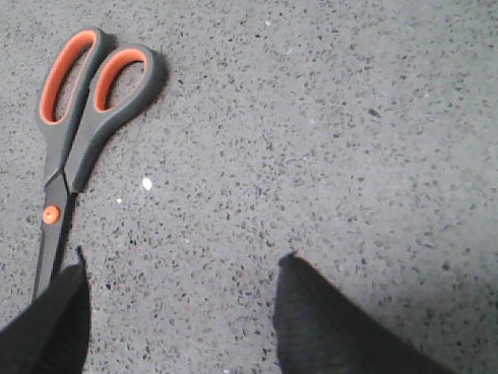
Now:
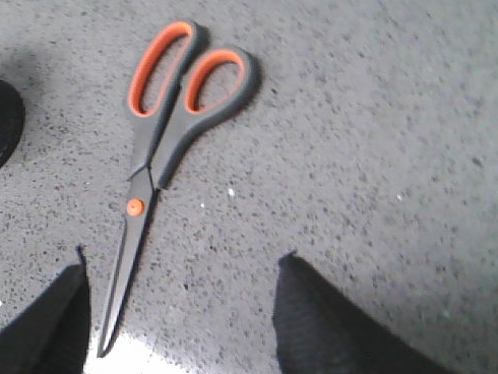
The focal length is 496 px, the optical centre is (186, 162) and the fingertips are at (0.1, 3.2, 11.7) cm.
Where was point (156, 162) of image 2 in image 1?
[70, 166]
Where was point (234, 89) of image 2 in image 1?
[140, 83]
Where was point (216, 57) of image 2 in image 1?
[122, 57]
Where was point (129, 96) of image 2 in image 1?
[40, 107]
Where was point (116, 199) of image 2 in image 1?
[33, 212]
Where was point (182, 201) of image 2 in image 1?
[99, 202]
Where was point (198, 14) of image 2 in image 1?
[105, 24]
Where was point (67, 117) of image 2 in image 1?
out of view
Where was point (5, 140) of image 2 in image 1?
out of view
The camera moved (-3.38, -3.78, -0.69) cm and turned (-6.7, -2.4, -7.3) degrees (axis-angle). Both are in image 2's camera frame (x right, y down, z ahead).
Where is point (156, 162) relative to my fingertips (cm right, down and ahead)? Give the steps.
In image 1: (70, 166)
Lens distortion: small
With the camera's turn undone = (70, 166) rotated by (6.7, 2.4, 7.3) degrees = (95, 95)
Parallax in y = 95 - 162 = -67 px
Pixels from centre = 95 - 162 = -67 px
Depth = (focal length * move down - pixels from centre * move ahead) / parallax = (496 * (-3.78) - (-67) * (-0.69)) / (-67) = (-1874.88 - 46.23) / (-67) = -1921.11 / (-67) = 28.7 cm
Right of the camera = (x - centre x) * depth / focal length = (156 - 186) * 28.7 / 496 = -1.7 cm
Down from the camera = (y - centre y) * depth / focal length = (162 - 162) * 28.7 / 496 = 0.0 cm
Offset = (right, down, depth) - fingertips = (-1.7, 0.0, 28.7) - (0.1, 3.2, 11.7) = (-1.8, -3.2, 17.0) cm
Is that point where the fingertips would close? no
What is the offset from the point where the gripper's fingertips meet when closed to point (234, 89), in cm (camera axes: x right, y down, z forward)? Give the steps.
In image 1: (140, 83)
Lens distortion: small
With the camera's turn undone = (140, 83) rotated by (6.7, 2.4, 7.3) degrees = (174, 18)
Parallax in y = 18 - 89 = -71 px
Pixels from centre = 18 - 162 = -144 px
Depth = (focal length * move down - pixels from centre * move ahead) / parallax = (496 * (-3.78) - (-144) * (-0.69)) / (-71) = (-1874.88 - 99.36) / (-71) = -1974.24 / (-71) = 27.8 cm
Right of the camera = (x - centre x) * depth / focal length = (234 - 186) * 27.8 / 496 = 2.7 cm
Down from the camera = (y - centre y) * depth / focal length = (89 - 162) * 27.8 / 496 = -4.1 cm
Offset = (right, down, depth) - fingertips = (2.7, -4.1, 27.8) - (0.1, 3.2, 11.7) = (2.6, -7.3, 16.1) cm
Is that point where the fingertips would close? no
